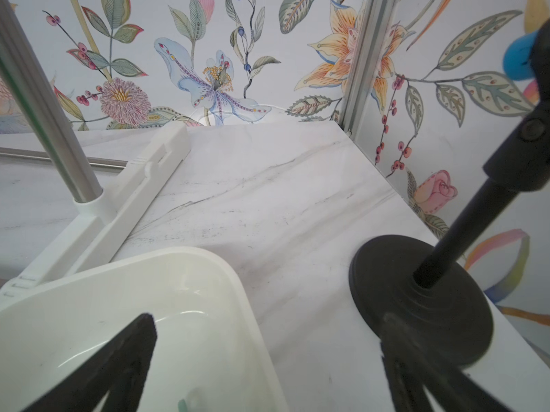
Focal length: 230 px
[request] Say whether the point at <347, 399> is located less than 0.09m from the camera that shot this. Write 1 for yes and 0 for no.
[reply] 0
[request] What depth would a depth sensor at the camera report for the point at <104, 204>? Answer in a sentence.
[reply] Its depth is about 0.210m.
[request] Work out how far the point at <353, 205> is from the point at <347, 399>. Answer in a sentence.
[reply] It comes to 0.199m.
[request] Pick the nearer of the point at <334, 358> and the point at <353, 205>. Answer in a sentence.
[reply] Pretty sure it's the point at <334, 358>.
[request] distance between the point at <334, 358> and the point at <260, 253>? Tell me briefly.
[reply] About 0.109m apart.
